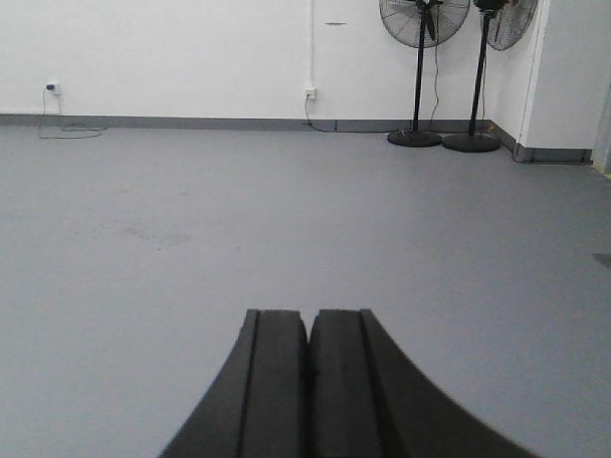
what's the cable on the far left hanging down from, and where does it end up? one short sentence it hangs from a small white box on the back wall and trails onto the floor.
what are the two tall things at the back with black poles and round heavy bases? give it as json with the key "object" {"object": "pedestal fans"}
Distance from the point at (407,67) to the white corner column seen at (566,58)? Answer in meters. 1.06 m
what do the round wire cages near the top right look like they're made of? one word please metal
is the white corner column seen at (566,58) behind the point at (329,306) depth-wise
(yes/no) Yes
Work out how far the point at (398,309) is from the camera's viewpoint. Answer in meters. 1.70 m
